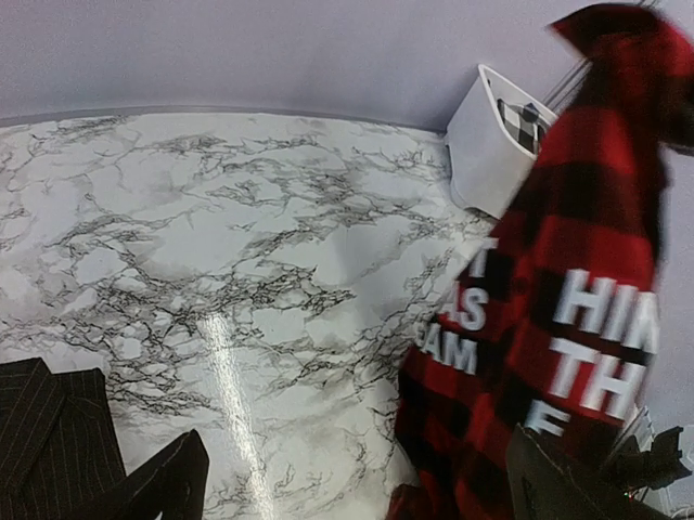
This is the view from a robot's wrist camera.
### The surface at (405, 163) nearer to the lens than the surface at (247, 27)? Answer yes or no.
No.

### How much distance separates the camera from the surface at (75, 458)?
About 208mm.

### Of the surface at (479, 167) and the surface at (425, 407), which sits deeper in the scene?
The surface at (479, 167).

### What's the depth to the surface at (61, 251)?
About 304mm.

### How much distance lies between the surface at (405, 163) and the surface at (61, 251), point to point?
About 526mm.

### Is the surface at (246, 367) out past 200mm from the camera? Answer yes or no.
Yes.

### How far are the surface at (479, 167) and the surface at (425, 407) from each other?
About 374mm.

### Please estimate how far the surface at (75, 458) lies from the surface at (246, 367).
About 186mm.

